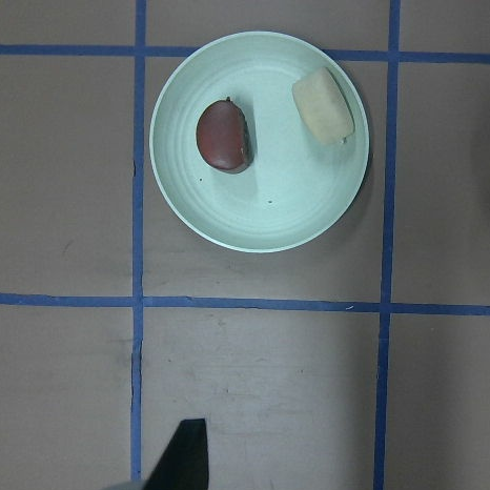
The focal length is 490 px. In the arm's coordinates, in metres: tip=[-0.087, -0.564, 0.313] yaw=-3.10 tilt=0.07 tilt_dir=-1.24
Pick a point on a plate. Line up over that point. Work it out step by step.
Plate: at (280, 227)
Where the gripper would land: (334, 300)
Gap right in the image ≈ -0.052 m
Gap up in the image ≈ 0.071 m
Image right, in the arm's axes = (cos(yaw), sin(yaw)) = (cos(-3.10), sin(-3.10)) = (-0.999, -0.042)
Image up, in the arm's axes = (-sin(yaw), cos(yaw)) = (0.042, -0.999)
Move = gap right * image right + gap up * image up = -0.052 * (-0.999, -0.042) + 0.071 * (0.042, -0.999) = (0.055, -0.069) m
Goal = tip + move = (-0.087, -0.564) + (0.055, -0.069) = (-0.032, -0.633) m
Length of the move = sqrt(0.055^2 + (-0.069)^2) = 0.088 m
Lined up before moving (within 0.02 m)? 0.088 >= 0.02, so no
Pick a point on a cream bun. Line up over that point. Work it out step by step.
Cream bun: at (324, 105)
Where the gripper would land: (334, 300)
Gap right in the image ≈ -0.009 m
Gap up in the image ≈ 0.178 m
Image right, in the arm's axes = (cos(yaw), sin(yaw)) = (cos(-3.10), sin(-3.10)) = (-0.999, -0.042)
Image up, in the arm's axes = (-sin(yaw), cos(yaw)) = (0.042, -0.999)
Move = gap right * image right + gap up * image up = -0.009 * (-0.999, -0.042) + 0.178 * (0.042, -0.999) = (0.016, -0.177) m
Goal = tip + move = (-0.087, -0.564) + (0.016, -0.177) = (-0.071, -0.741) m
Length of the move = sqrt(0.016^2 + (-0.177)^2) = 0.178 m
Lined up before moving (within 0.02 m)? 0.178 >= 0.02, so no
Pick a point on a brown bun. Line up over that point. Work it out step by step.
Brown bun: at (224, 136)
Where the gripper would land: (334, 300)
Gap right in the image ≈ -0.096 m
Gap up in the image ≈ 0.151 m
Image right, in the arm's axes = (cos(yaw), sin(yaw)) = (cos(-3.10), sin(-3.10)) = (-0.999, -0.042)
Image up, in the arm's axes = (-sin(yaw), cos(yaw)) = (0.042, -0.999)
Move = gap right * image right + gap up * image up = -0.096 * (-0.999, -0.042) + 0.151 * (0.042, -0.999) = (0.102, -0.147) m
Goal = tip + move = (-0.087, -0.564) + (0.102, -0.147) = (0.015, -0.711) m
Length of the move = sqrt(0.102^2 + (-0.147)^2) = 0.179 m
Lined up before moving (within 0.02 m)? 0.179 >= 0.02, so no
